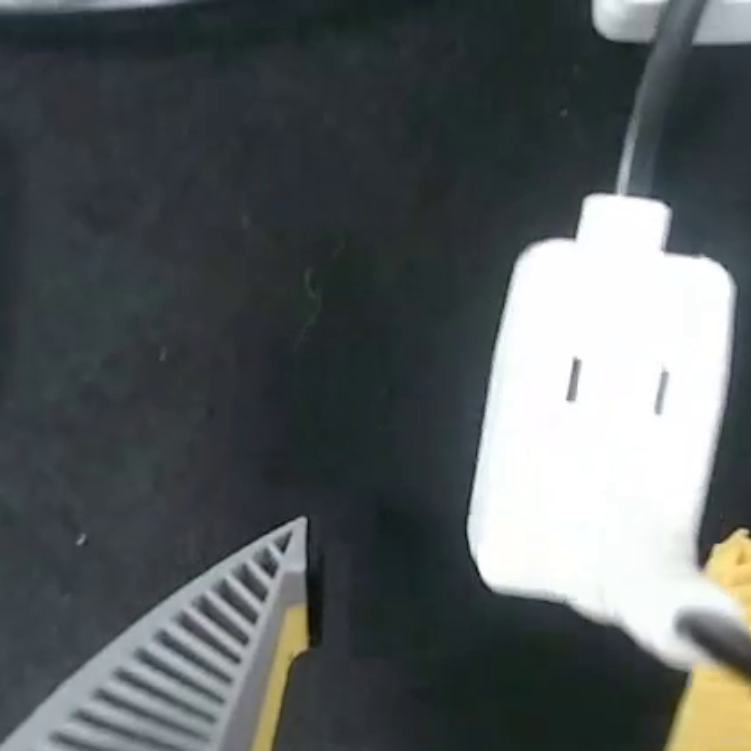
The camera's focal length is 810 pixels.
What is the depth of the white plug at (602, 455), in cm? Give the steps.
Real size ≈ 5.7 cm
Endpoints: (596, 195), (606, 621)
Size in the image = √((606 − 596)² + (621 − 195)²) = 426 px
Distance = focal length × real size ÷ size in the image = 810 × 5.7 ÷ 426 = 10.8 cm
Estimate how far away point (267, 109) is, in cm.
13.0
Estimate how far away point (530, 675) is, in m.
0.137
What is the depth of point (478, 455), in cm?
13.4
